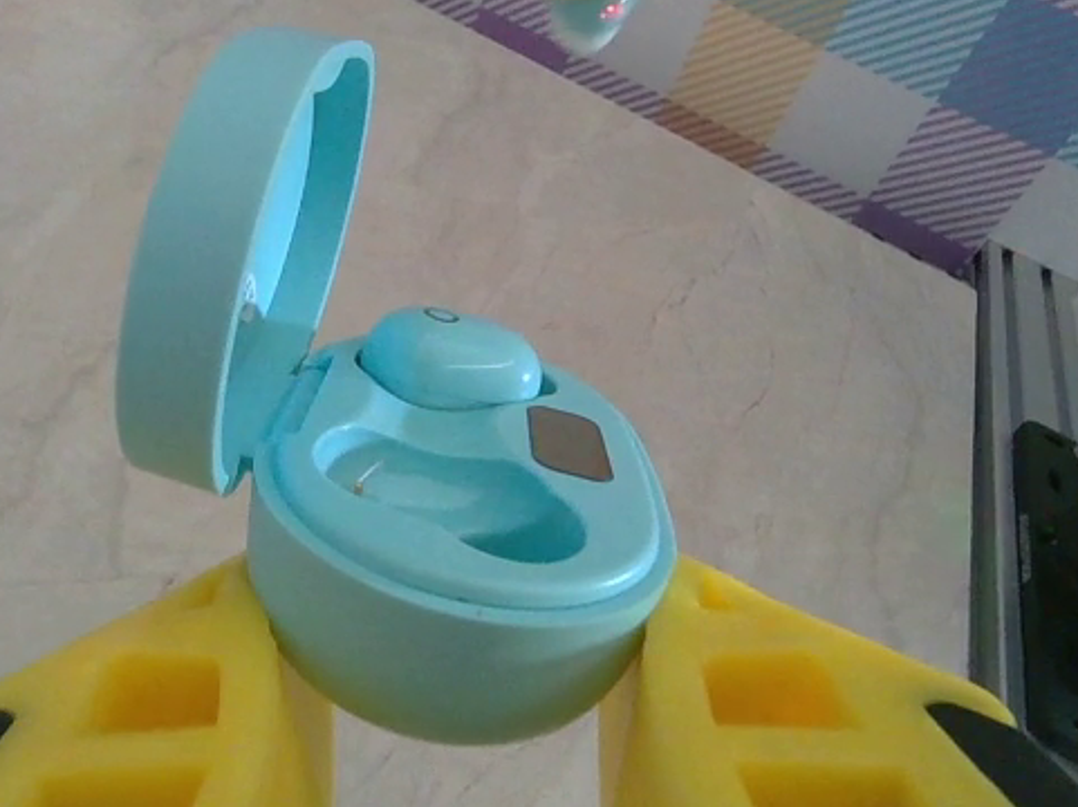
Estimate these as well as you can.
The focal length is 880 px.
To carry something from the lid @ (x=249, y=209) over to the earbud @ (x=438, y=357), which direction in the camera image does the arm travel, left or right?
Right
Turn the image a quarter turn anticlockwise: which of the earbud @ (x=438, y=357) or the lid is then nearer the right-hand edge?
The earbud
Consider two statements: the earbud @ (x=438, y=357) is to the right of the lid, and the earbud @ (x=438, y=357) is to the left of the lid. Which statement fails, the first claim or the second claim?
The second claim
After applying np.flipud to the image, which would appear lower, the lid or the earbud @ (x=438, y=357)?
The lid
